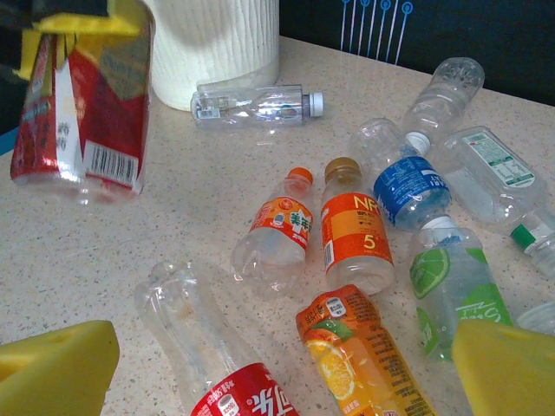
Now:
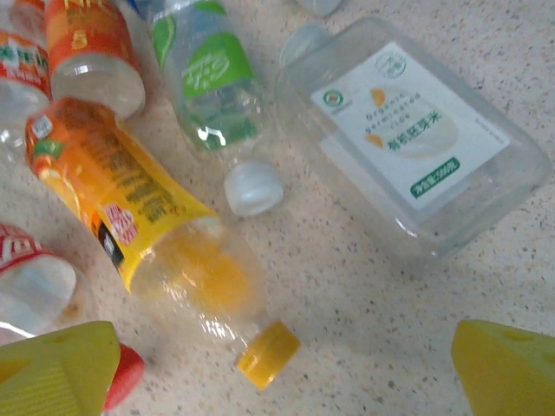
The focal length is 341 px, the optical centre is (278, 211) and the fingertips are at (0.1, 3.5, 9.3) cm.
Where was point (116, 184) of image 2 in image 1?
[395, 389]
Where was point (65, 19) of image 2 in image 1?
[355, 217]
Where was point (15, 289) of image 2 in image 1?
out of view
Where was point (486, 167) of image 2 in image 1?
out of view
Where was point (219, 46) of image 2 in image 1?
[490, 297]
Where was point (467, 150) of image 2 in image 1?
out of view
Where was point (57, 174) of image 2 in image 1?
[338, 354]
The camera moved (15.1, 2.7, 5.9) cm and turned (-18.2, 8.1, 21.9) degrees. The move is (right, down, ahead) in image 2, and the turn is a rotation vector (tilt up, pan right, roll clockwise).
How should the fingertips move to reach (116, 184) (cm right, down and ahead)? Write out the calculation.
Match in image 1: (395, 389)
Lens distortion: small
Corrected for the turn = (395, 389) rotated by (18.2, -8.1, -21.9) degrees = (368, 226)
Shift in x = 368 − 116 = 252 px
Pixels from centre = 368 − 278 = 90 px
Depth = (focal length × move right − pixels from centre × move ahead) / shift = (341 × 15.1 − 90 × 5.9) / 252 = (5149.1 − 531) / 252 = 4618.1 / 252 = 18.3 cm
Right of the camera = (x − centre x) × depth / focal length = (116 − 278) × 18.3 / 341 = -8.7 cm
Down from the camera = (y − centre y) × depth / focal length = (184 − 211) × 18.3 / 341 = -1.4 cm
From the fingertips = (right, down, depth) − fingertips = (-8.7, -1.4, 18.3) − (0.1, 3.5, 9.3) = (-8.8, -4.9, 9.0) cm
Between the fingers? no
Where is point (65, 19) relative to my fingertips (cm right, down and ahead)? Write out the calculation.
Match in image 1: (355, 217)
Lens distortion: small
Corrected for the turn = (355, 217) rotated by (18.2, -8.1, -21.9) degrees = (285, 87)
Shift in x = 285 − 65 = 220 px
Pixels from centre = 285 − 278 = 7 px
Depth = (focal length × move right − pixels from centre × move ahead) / shift = (341 × 15.1 − 7 × 5.9) / 220 = (5149.1 − 41.3) / 220 = 5107.8 / 220 = 23.2 cm
Right of the camera ≈ -14.7 cm
Down from the camera ≈ -13.3 cm
From the fingertips = (right, down, depth) − fingertips = (-14.7, -13.3, 23.2) − (0.1, 3.5, 9.3) = (-14.8, -16.8, 13.9) cm
Between the fingers? no
